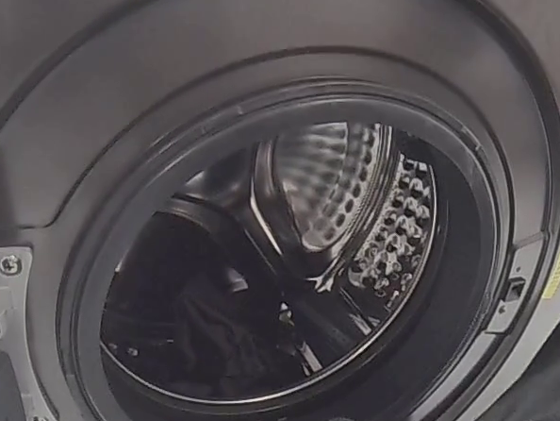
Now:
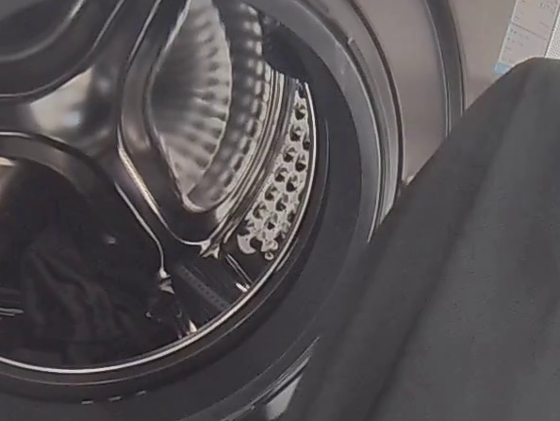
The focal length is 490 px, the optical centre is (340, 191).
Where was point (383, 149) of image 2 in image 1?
[498, 224]
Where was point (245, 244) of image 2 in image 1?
[358, 281]
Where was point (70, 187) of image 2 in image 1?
[202, 232]
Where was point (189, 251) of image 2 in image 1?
[307, 287]
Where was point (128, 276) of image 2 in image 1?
[260, 313]
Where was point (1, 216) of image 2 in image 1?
[143, 259]
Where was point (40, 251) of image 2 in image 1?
[191, 298]
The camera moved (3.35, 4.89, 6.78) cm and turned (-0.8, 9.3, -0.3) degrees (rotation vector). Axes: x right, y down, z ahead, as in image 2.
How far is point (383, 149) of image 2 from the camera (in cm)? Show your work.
In image 1: (498, 224)
Lens distortion: small
Corrected for the turn = (498, 224) rotated by (0.8, -9.3, 0.3) degrees = (414, 217)
Shift in y = 217 - 149 = 68 px
Pixels from centre = 217 - 191 = 26 px
Depth = (focal length · move down - pixels from centre · move ahead) / shift = (490 · 4.89 - 26 · 6.78) / 68 = (2396.1 - 176.28) / 68 = 2219.82 / 68 = 32.6 cm
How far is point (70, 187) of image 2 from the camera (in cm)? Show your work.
In image 1: (202, 232)
Lens distortion: too large to triangulate
Depth ≈ 47.9 cm
